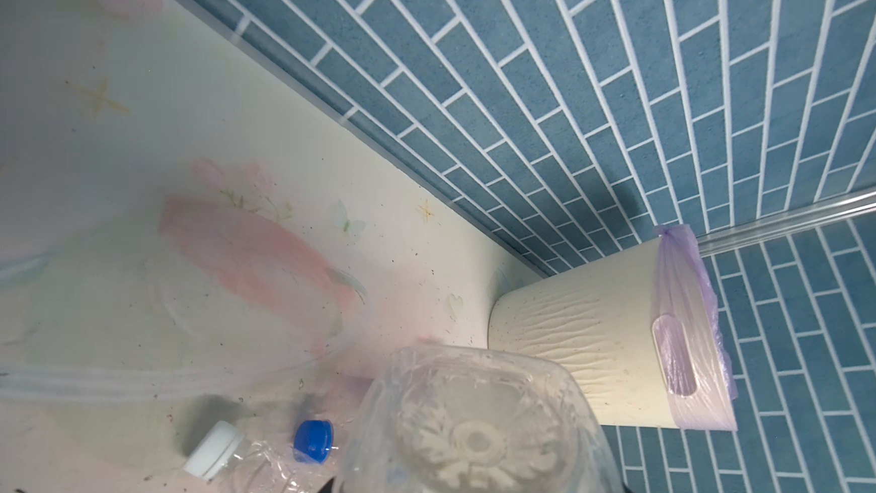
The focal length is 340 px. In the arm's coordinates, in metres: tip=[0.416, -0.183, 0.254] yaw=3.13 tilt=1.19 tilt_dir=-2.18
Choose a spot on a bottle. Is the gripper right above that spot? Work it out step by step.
Bottle: at (273, 478)
Spot straight below the gripper: (169, 471)
Gap right in the picture ≈ 0.069 m
Gap up in the picture ≈ -0.007 m
Picture right, in the arm's axes = (cos(yaw), sin(yaw)) = (cos(3.13), sin(3.13)) = (-1.000, 0.012)
Picture up, in the arm's axes = (-sin(yaw), cos(yaw)) = (-0.012, -1.000)
Move = gap right × picture right + gap up × picture up = 0.069 × (-1.000, 0.012) + (-0.007) × (-0.012, -1.000) = (-0.069, 0.008) m
Goal = tip + move = (0.416, -0.183) + (-0.069, 0.008) = (0.347, -0.175) m
Distance to move = √((-0.069)² + 0.008²) = 0.069 m
Lined up (within 0.02 m)? 0.069 ≥ 0.02, so no
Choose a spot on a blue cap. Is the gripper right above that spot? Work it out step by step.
Blue cap: at (313, 434)
Spot straight below the gripper: (169, 471)
Gap right in the picture ≈ 0.075 m
Gap up in the picture ≈ 0.022 m
Picture right, in the arm's axes = (cos(yaw), sin(yaw)) = (cos(3.13), sin(3.13)) = (-1.000, 0.012)
Picture up, in the arm's axes = (-sin(yaw), cos(yaw)) = (-0.012, -1.000)
Move = gap right × picture right + gap up × picture up = 0.075 × (-1.000, 0.012) + 0.022 × (-0.012, -1.000) = (-0.075, -0.021) m
Goal = tip + move = (0.416, -0.183) + (-0.075, -0.021) = (0.341, -0.204) m
Distance to move = √((-0.075)² + (-0.021)²) = 0.078 m
Lined up (within 0.02 m)? 0.078 ≥ 0.02, so no
